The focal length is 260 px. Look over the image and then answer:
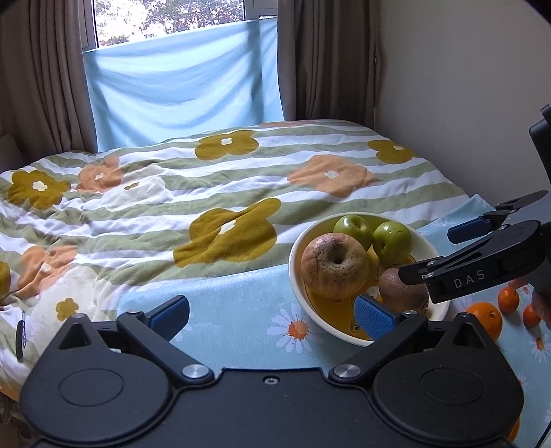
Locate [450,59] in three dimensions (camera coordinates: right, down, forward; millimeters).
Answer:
(742, -737, 657)

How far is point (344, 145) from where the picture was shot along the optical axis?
999mm

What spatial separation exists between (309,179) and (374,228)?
504mm

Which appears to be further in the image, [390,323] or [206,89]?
[206,89]

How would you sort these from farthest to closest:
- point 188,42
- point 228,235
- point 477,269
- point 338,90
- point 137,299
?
1. point 338,90
2. point 188,42
3. point 228,235
4. point 137,299
5. point 477,269

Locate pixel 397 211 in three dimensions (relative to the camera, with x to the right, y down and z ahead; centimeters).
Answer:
(36.4, -7.9, 67.2)

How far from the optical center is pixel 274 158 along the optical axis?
913 millimetres

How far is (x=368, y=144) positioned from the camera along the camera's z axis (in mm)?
1021

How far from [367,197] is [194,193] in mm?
544

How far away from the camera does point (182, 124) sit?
51.33 inches

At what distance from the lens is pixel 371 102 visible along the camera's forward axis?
125.1cm

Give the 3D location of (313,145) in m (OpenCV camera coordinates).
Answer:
(0.174, -0.376, 0.985)

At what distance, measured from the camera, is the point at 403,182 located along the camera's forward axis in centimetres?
76.8

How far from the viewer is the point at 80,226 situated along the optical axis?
706mm

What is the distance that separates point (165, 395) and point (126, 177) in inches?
40.54

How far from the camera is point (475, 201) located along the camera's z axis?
41.2 centimetres

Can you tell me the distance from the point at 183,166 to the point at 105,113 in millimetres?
797

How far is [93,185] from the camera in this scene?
2.854ft

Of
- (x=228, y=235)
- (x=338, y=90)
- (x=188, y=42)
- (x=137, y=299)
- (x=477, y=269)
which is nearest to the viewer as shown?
(x=477, y=269)

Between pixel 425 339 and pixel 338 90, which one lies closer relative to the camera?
pixel 425 339

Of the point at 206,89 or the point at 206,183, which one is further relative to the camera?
the point at 206,89

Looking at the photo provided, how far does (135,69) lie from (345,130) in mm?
1167

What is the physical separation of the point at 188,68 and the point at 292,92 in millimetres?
600
